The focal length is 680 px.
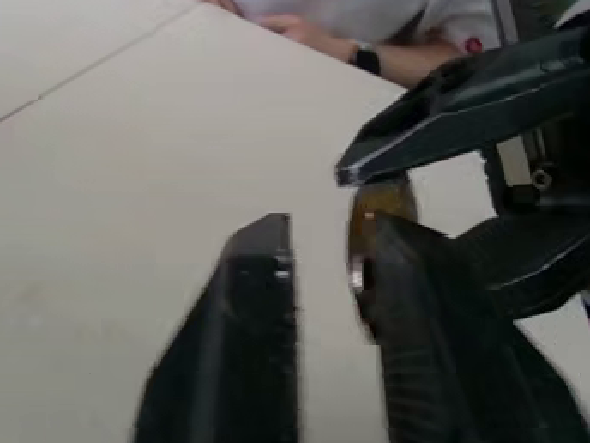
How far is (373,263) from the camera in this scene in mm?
94

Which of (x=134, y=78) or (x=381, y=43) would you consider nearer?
(x=134, y=78)

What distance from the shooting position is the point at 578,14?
161mm

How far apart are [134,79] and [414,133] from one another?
0.368 m

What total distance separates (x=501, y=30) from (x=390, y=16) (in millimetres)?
680

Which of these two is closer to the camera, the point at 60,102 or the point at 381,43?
the point at 60,102

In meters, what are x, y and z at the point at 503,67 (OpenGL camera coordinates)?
(0.041, 0.030, -0.134)

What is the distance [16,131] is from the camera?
34.8 centimetres

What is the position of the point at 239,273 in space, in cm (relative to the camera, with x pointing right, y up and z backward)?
(-0.7, -0.6, -7.9)

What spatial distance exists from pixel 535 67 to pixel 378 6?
2.304 ft

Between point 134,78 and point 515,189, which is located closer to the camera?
point 515,189

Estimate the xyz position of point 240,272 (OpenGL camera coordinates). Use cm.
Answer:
(-0.6, -0.6, -8.0)

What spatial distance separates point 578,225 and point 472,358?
3.55 inches

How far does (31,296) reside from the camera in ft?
0.849

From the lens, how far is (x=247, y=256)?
8.4 centimetres

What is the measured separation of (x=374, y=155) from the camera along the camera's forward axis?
0.108 meters

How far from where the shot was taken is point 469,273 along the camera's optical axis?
0.080 metres

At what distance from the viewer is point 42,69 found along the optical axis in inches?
16.24

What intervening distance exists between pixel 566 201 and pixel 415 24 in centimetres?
72.6

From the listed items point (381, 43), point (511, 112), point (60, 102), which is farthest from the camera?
point (381, 43)

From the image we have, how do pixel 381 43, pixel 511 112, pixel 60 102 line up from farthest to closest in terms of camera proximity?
pixel 381 43
pixel 60 102
pixel 511 112

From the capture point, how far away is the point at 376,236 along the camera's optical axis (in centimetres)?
9.4

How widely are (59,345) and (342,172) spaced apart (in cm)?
17.3
